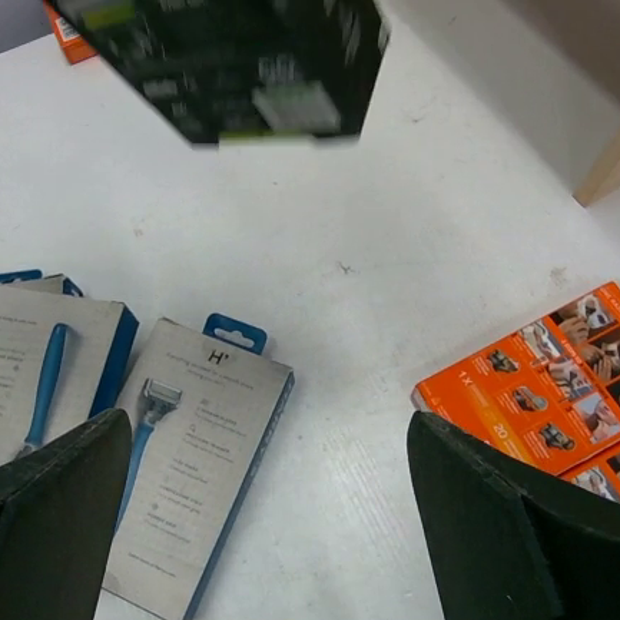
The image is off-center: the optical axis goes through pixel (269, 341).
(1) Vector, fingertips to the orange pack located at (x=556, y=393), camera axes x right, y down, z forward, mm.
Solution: (206, 17, 246)
